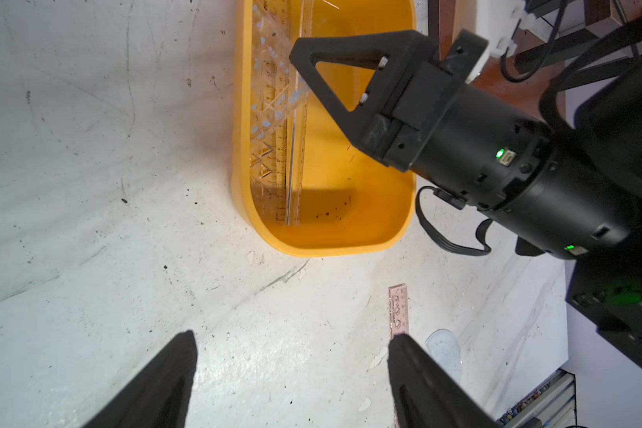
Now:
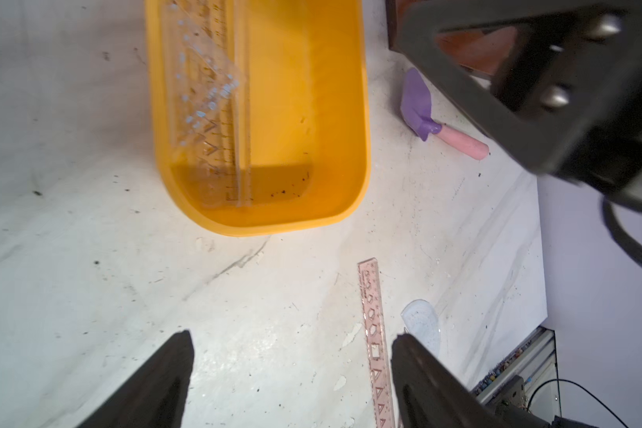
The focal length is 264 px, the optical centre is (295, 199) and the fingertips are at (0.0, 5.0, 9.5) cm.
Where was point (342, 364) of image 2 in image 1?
[368, 385]
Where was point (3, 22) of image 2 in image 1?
[112, 51]
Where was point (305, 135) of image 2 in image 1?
[350, 161]
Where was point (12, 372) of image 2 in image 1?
[89, 360]
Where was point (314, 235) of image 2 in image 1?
[351, 257]
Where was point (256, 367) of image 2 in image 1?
[291, 380]
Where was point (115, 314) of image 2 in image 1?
[176, 316]
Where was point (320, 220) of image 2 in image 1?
[360, 247]
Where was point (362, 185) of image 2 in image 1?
[406, 216]
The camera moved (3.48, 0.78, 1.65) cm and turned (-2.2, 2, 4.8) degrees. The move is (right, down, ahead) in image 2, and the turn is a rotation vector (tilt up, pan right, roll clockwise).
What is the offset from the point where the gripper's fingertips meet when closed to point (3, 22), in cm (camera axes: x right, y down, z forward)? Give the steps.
Match in image 1: (112, 51)
Lens distortion: small
With the camera's turn undone = (112, 51) rotated by (2.2, -2, -4.8) degrees = (81, 50)
Shift in x = 81 - 3 = 78 px
Pixels from centre = 81 - 295 = -214 px
Depth = (focal length × move right - pixels from centre × move ahead) / shift = (264 × 3.48 - (-214) × 1.65) / 78 = (918.72 - (-353.1)) / 78 = 1271.82 / 78 = 16.3 cm
Right of the camera ≈ -18.1 cm
Down from the camera ≈ -10.3 cm
From the fingertips = (right, down, depth) - fingertips = (-18.1, -10.3, 16.3) - (0.0, 5.0, 9.5) = (-18.1, -15.3, 6.8) cm
If I closed now, would that point be between the fingertips? no
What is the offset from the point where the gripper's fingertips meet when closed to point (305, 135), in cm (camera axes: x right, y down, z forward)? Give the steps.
Match in image 1: (350, 161)
Lens distortion: small
With the camera's turn undone = (350, 161) rotated by (2.2, -2, -4.8) degrees = (337, 147)
Shift in x = 337 - 305 = 32 px
Pixels from centre = 337 - 295 = 42 px
Depth = (focal length × move right - pixels from centre × move ahead) / shift = (264 × 3.48 - 42 × 1.65) / 32 = (918.72 - 69.3) / 32 = 849.42 / 32 = 26.5 cm
Right of the camera ≈ 1.0 cm
Down from the camera ≈ -6.1 cm
From the fingertips = (right, down, depth) - fingertips = (1.0, -6.1, 26.5) - (0.0, 5.0, 9.5) = (1.0, -11.1, 17.0) cm
If I closed now, would that point be between the fingertips? no
